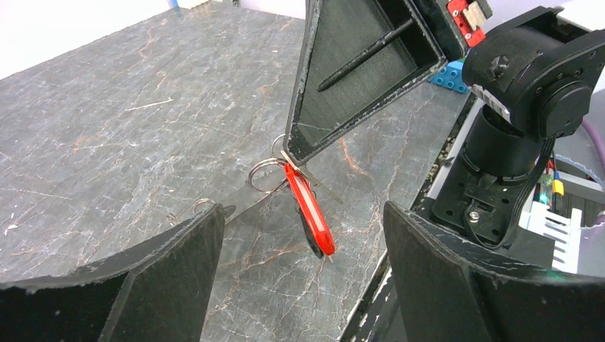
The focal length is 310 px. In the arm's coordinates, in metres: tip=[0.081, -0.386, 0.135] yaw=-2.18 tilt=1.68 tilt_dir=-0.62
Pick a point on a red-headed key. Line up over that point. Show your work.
Red-headed key: pixel (299, 184)
Going straight down, the gripper lands at: (303, 210)
Gap right in the picture ≈ -0.001 m
Gap up in the picture ≈ 0.010 m
Picture right, in the arm's axes = (cos(yaw), sin(yaw)) = (cos(-2.18), sin(-2.18)) = (-0.572, -0.820)
Picture up, in the arm's axes = (-sin(yaw), cos(yaw)) = (0.820, -0.572)
Move = gap right × picture right + gap up × picture up = -0.001 × (-0.572, -0.820) + 0.010 × (0.820, -0.572) = (0.009, -0.005) m
Target = tip + move = (0.081, -0.386) + (0.009, -0.005) = (0.090, -0.391) m
Length of the move = √(0.009² + (-0.005)²) = 0.010 m
Lined up before the move (within 0.02 m)? 0.010 < 0.02, so yes
